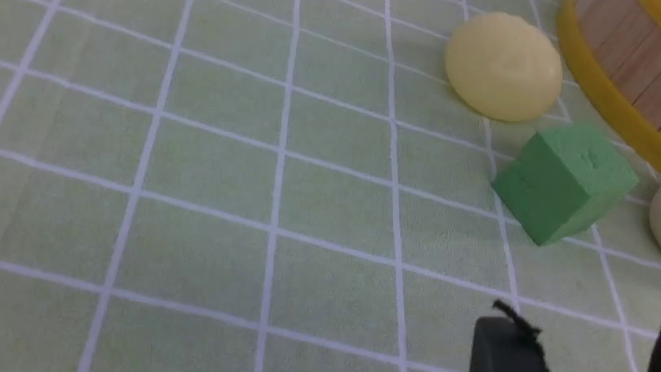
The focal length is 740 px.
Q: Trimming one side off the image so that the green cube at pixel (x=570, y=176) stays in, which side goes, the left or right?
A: left
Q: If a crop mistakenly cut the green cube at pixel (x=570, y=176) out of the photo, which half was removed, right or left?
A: right
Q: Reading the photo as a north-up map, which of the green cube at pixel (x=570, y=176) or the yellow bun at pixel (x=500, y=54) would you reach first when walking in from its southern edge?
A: the green cube
